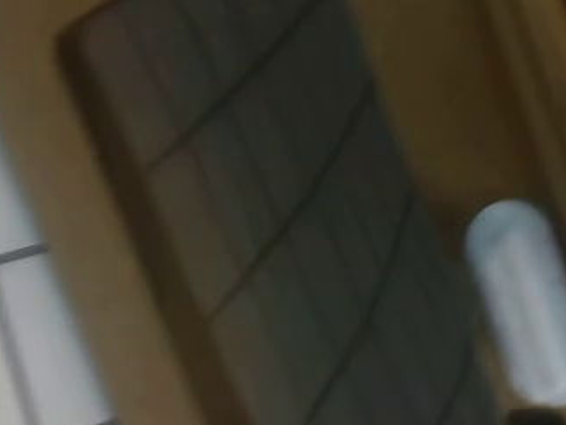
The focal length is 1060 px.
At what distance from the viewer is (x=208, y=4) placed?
0.237 meters

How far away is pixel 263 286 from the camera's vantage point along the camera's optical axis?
9.85 inches

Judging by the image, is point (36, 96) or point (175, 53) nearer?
point (175, 53)

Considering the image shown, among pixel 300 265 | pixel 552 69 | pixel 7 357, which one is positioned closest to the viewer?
pixel 552 69

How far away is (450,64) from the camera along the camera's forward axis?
0.194 m

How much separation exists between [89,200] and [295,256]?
5.9cm

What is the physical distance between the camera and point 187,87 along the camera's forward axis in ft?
0.813

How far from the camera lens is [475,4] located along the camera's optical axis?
18.7 centimetres

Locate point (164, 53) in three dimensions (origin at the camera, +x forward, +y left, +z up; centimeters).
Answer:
(24.8, 2.7, 3.6)

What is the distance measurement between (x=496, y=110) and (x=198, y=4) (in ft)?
0.262

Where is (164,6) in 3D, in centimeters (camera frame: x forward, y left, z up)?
(24.3, 2.7, 4.6)

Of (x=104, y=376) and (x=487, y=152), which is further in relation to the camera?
(x=104, y=376)

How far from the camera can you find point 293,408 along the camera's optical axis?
25.2 cm

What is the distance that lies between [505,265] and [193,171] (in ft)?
0.297

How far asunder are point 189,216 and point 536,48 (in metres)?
0.103

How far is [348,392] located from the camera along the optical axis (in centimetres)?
24.6

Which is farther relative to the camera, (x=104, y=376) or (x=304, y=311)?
(x=104, y=376)

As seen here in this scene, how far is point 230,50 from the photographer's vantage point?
0.786 ft

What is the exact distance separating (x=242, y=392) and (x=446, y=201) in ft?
0.273

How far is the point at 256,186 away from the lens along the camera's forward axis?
24.7cm

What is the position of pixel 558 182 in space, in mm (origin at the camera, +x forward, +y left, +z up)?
(184, -47, 5)

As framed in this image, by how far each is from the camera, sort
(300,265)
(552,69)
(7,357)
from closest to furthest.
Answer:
(552,69) → (300,265) → (7,357)
